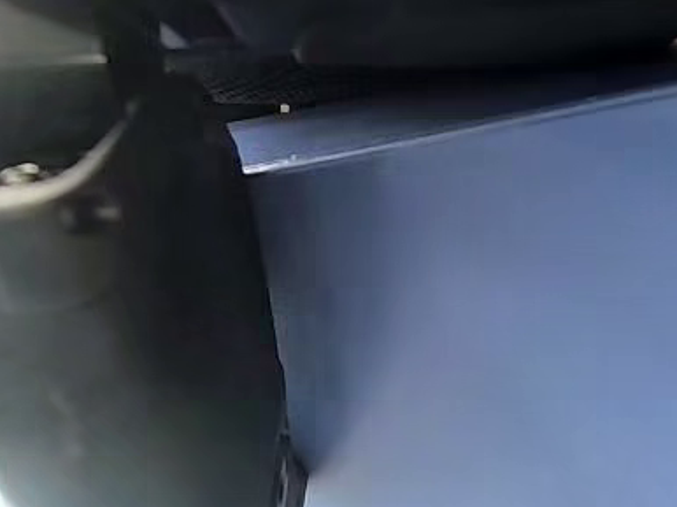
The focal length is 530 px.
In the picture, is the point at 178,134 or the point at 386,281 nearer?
the point at 178,134

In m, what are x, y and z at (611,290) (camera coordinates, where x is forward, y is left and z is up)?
(0.072, -0.038, -0.005)

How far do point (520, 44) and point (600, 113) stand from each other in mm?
13

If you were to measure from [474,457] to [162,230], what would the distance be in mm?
65

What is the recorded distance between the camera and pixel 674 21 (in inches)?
2.43

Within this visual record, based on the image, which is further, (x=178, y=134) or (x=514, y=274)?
(x=514, y=274)

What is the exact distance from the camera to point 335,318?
0.077 m

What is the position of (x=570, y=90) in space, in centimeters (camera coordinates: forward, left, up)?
(6.3, -2.8, 2.0)

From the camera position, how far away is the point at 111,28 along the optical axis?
0.047m

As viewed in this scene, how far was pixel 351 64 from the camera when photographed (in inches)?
2.54

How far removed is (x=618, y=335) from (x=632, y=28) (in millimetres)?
42

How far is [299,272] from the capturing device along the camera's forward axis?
0.074 meters

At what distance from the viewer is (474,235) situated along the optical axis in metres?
0.069

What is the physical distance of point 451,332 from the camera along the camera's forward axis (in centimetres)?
7.6

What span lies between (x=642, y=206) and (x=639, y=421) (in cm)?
3.7

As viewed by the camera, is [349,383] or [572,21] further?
[349,383]

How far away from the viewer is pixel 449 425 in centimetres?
8.4

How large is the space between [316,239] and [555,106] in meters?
0.034

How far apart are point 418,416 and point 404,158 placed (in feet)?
0.139

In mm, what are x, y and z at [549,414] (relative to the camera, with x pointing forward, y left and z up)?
(81, -34, -26)

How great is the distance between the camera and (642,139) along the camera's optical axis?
0.062 m
